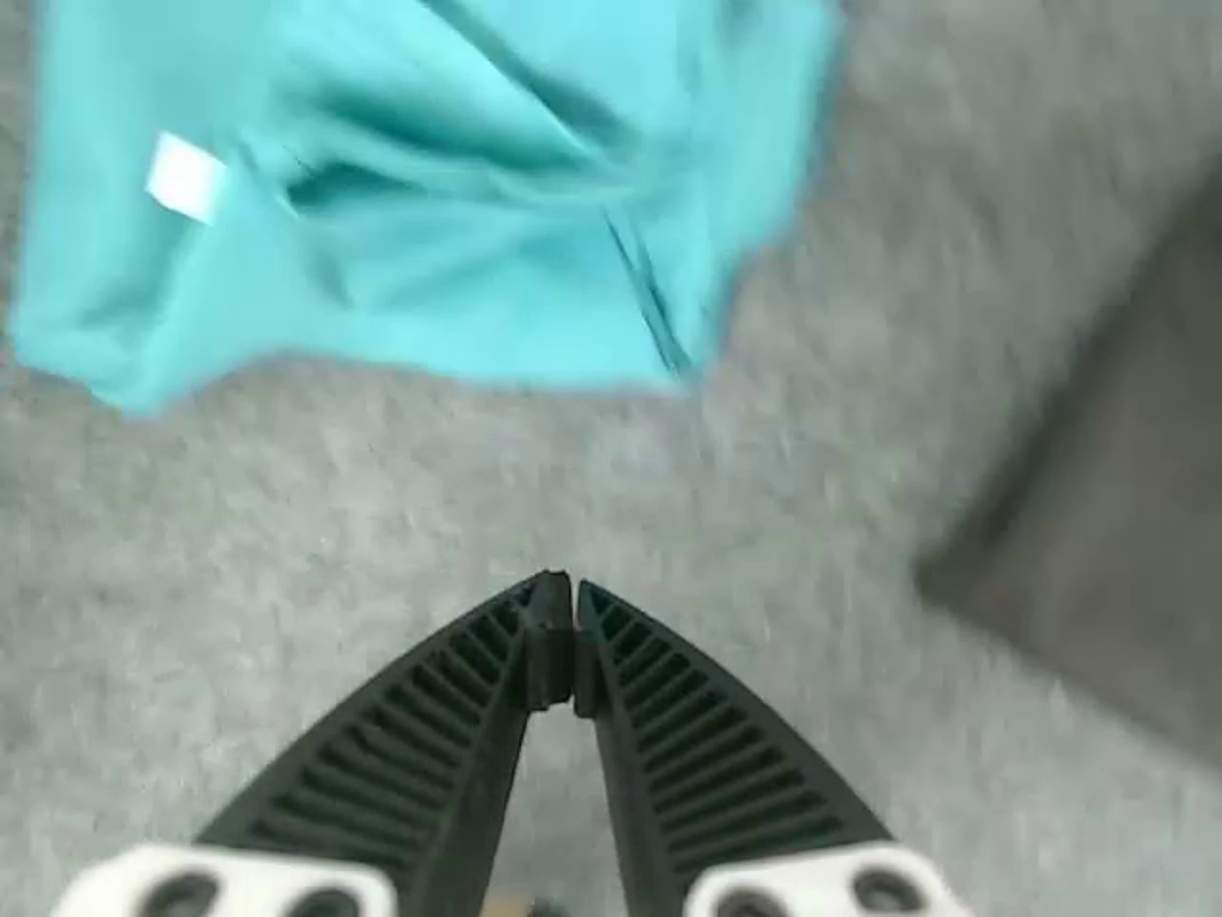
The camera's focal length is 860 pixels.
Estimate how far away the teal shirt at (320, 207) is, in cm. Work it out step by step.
Real size ≈ 17.6 cm
Endpoints: (25, 207), (793, 207)
Size in the image = 793 - 25 = 768 px
Distance from the camera = focal length × real size / size in the image = 860 × 17.6 / 768 = 19.7 cm
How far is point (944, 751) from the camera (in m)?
0.266
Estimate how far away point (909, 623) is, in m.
0.255
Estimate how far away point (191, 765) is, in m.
0.259
